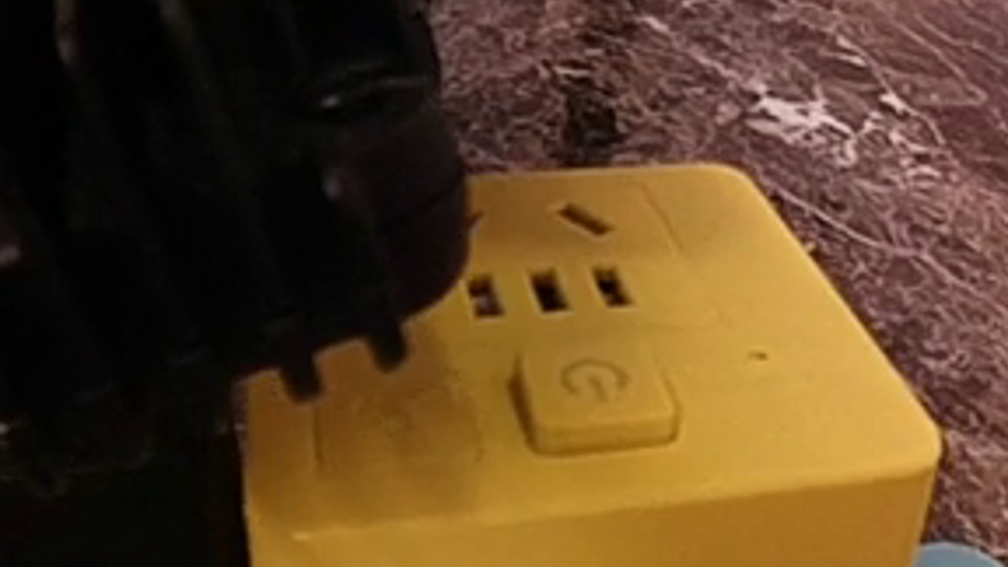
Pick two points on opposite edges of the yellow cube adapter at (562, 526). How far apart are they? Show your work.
Actual size ≈ 5.4 cm
Endpoints: (253, 563), (927, 483)
Size in the image = √((927 - 253)² + (563 - 483)²) = 679 px
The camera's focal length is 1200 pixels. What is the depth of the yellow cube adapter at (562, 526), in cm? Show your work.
Depth = focal length · actual size / size in the image = 1200 · 5.4 / 679 = 9.5 cm
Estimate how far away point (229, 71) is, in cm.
6.6
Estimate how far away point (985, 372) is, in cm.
25.1
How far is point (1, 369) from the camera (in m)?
0.070
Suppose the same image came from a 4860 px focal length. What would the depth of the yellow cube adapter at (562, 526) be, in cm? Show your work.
Depth = focal length · actual size / size in the image = 4860 · 5.4 / 679 = 38.7 cm
